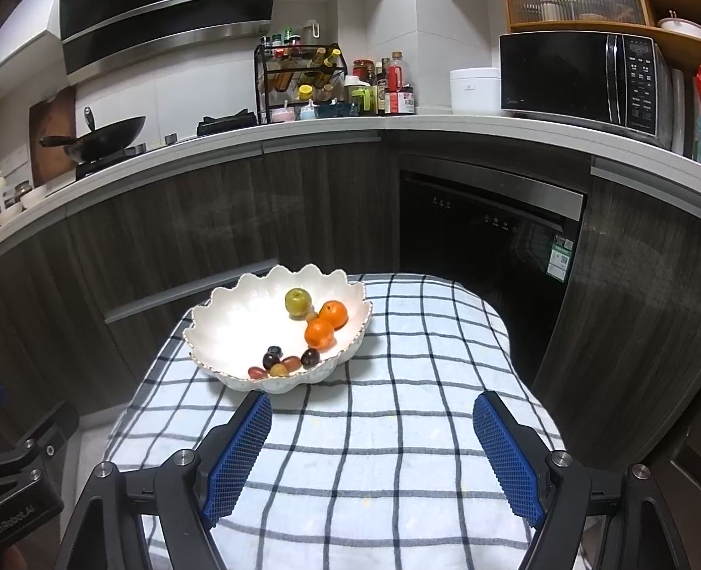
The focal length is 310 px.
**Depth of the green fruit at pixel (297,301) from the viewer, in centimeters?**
~51.0 cm

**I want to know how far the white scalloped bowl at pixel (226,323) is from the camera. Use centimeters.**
~49.7 cm

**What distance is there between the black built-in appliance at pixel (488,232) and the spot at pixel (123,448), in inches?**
~31.2 in

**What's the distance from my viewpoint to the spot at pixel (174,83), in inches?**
~37.0 in

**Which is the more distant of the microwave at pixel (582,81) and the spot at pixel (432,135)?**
the spot at pixel (432,135)

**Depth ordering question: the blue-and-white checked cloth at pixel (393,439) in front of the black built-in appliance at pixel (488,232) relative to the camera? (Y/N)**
Y

